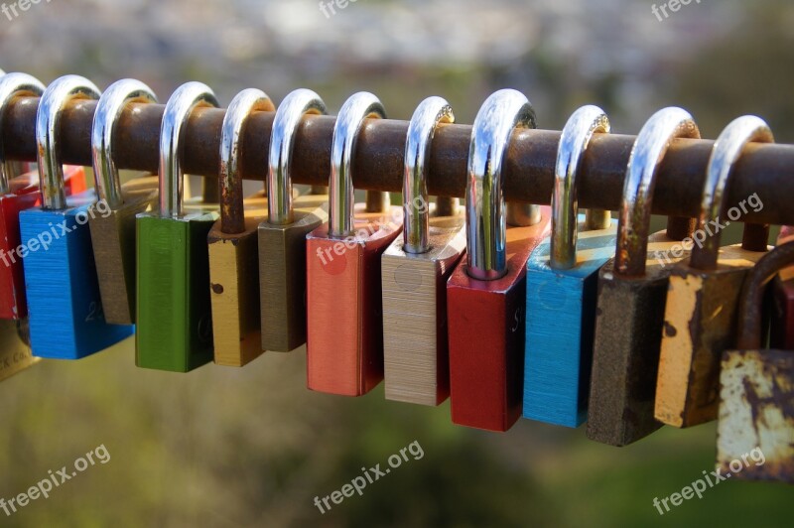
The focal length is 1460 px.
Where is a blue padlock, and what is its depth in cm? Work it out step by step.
Position in the image: (565, 288)
Edges: (553, 422), (586, 106)
Span in the image = sqrt((586 - 553)^2 + (422 - 106)^2) = 318 px
Physical span: about 6.7 cm
Distance from the camera = focal length * physical span / span in the image = 1460 * 6.7 / 318 = 30.8 cm
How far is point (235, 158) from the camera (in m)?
0.328
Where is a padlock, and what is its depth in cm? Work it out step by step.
Position in the image: (491, 277)
Edges: (482, 426), (503, 89)
Span in the image = sqrt((503 - 482)^2 + (426 - 89)^2) = 338 px
Physical span: about 7.3 cm
Distance from the camera = focal length * physical span / span in the image = 1460 * 7.3 / 338 = 31.5 cm
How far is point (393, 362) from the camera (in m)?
0.329
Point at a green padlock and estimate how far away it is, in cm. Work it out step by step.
Position in the image: (175, 257)
Edges: (171, 370), (183, 84)
Span in the image = sqrt((183 - 171)^2 + (370 - 84)^2) = 286 px
Physical span: about 6.8 cm
Distance from the camera = focal length * physical span / span in the image = 1460 * 6.8 / 286 = 34.7 cm
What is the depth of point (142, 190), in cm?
36.8
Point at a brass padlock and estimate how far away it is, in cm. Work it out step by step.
Position in the image: (635, 295)
Edges: (614, 444), (662, 110)
Span in the image = sqrt((662 - 614)^2 + (444 - 110)^2) = 337 px
Physical span: about 6.9 cm
Distance from the camera = focal length * physical span / span in the image = 1460 * 6.9 / 337 = 29.9 cm
